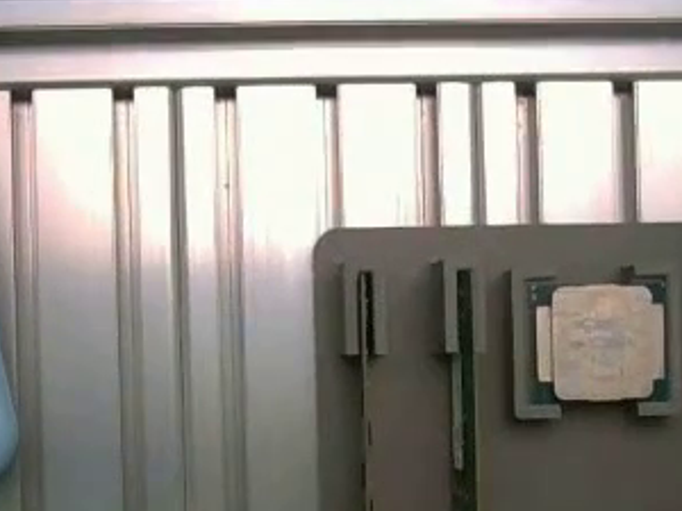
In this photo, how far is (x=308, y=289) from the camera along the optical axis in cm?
35.4

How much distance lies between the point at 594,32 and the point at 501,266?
0.10 m

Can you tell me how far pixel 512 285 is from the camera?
34.4cm

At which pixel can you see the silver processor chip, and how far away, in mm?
[599, 344], 341 mm

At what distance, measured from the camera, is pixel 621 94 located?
380 mm

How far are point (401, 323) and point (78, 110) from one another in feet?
0.50

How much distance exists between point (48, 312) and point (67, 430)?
0.05m

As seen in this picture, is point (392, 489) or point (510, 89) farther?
point (510, 89)

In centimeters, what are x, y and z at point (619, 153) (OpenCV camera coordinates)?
(11.2, -4.0, 37.5)

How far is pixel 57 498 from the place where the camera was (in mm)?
334

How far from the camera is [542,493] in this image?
1.130ft

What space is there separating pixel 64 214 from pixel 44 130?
0.03 meters

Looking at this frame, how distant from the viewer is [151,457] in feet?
1.11

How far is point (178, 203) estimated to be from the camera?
35.8cm

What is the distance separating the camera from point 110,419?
1.117 ft

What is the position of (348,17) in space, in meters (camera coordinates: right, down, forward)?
(0.003, -0.094, 0.370)
